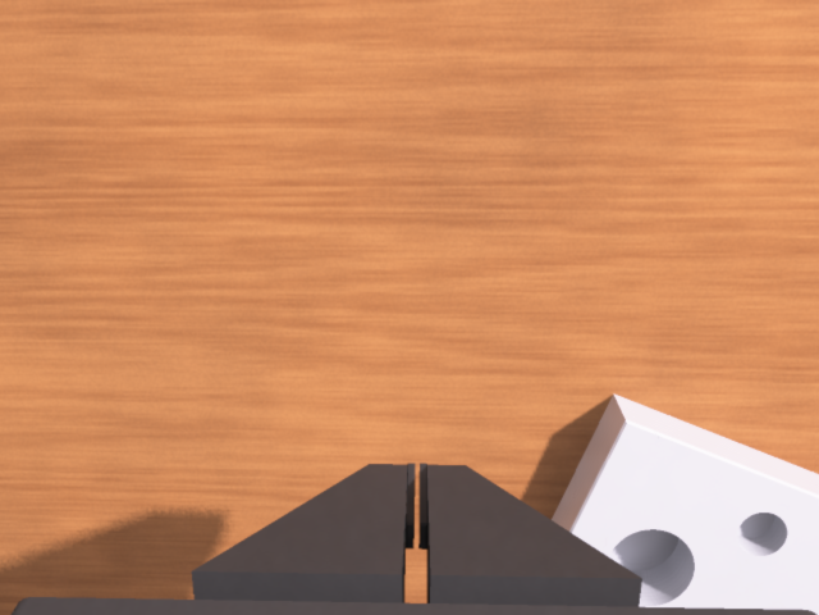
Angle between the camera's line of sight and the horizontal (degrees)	74 degrees
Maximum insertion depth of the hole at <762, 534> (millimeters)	9 millimeters
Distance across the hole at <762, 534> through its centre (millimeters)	11 millimeters
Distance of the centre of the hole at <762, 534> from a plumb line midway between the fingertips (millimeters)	87 millimeters
